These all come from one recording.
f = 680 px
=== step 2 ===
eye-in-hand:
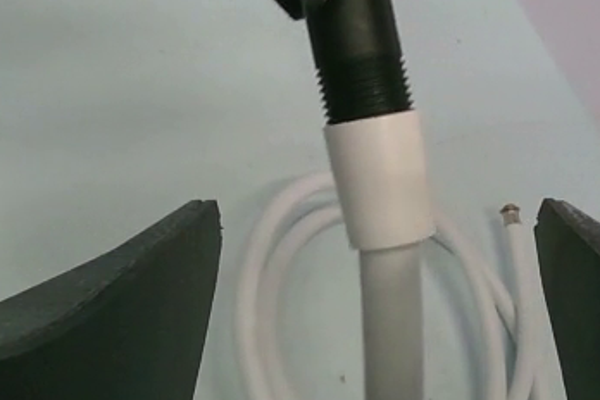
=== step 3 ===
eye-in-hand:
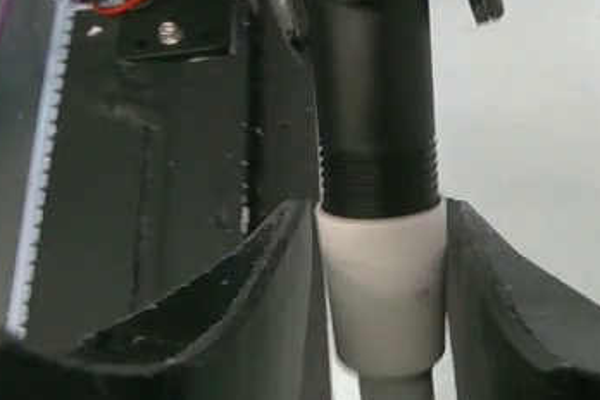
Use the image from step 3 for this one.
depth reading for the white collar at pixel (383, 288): 11.5 cm.
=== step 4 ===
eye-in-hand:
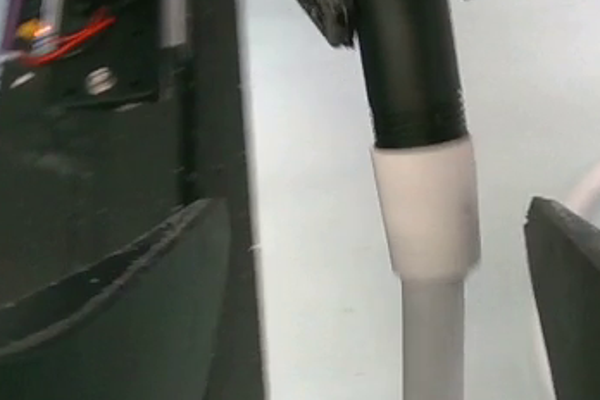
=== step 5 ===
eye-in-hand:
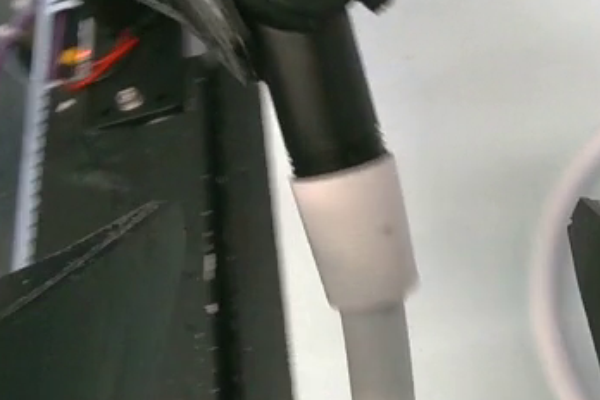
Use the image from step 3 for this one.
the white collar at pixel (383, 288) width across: 2.0 cm.
